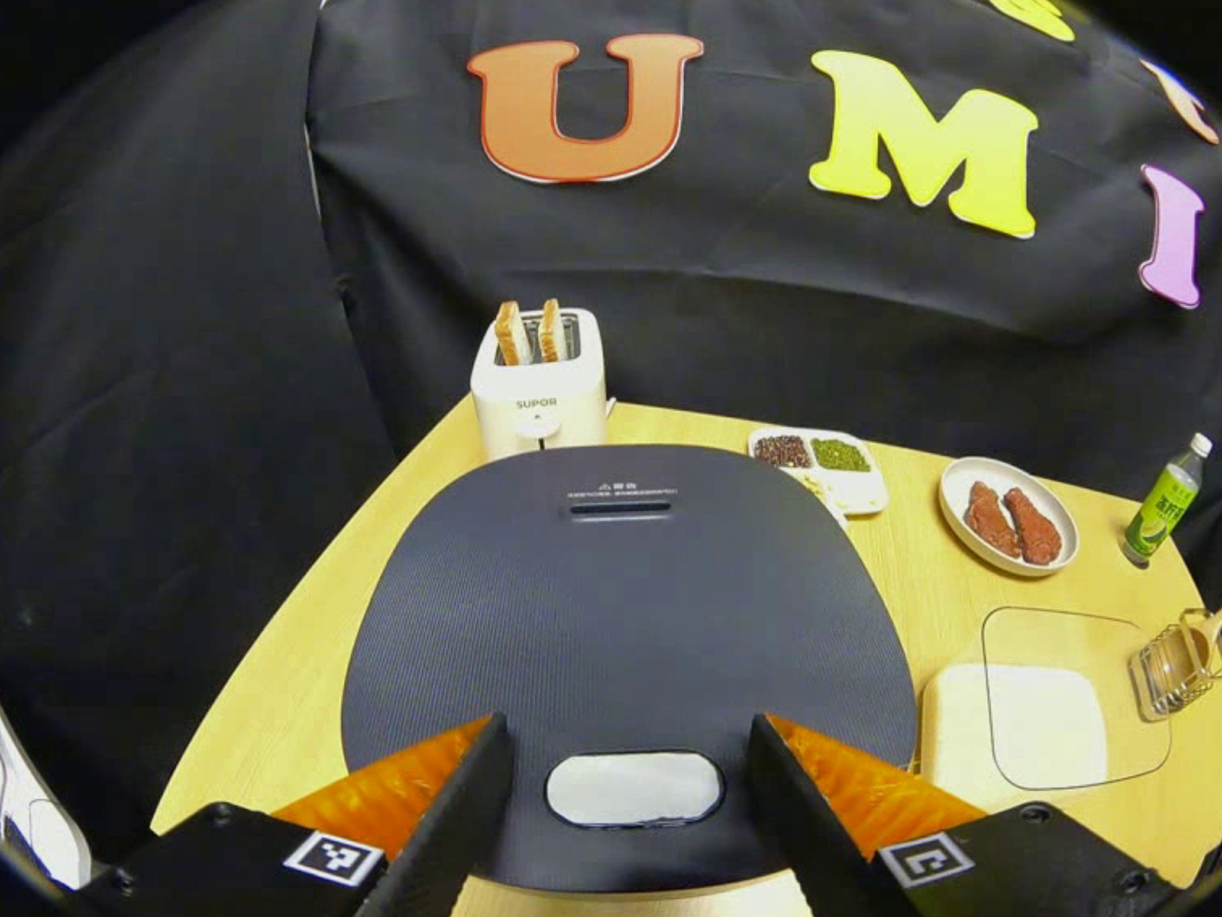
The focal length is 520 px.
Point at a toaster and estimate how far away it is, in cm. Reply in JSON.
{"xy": [537, 397], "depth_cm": 42.0}
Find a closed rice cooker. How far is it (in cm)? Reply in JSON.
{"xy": [618, 626], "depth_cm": 19.3}
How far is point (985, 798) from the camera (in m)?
0.26
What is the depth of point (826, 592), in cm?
20.6
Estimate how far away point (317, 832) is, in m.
0.07
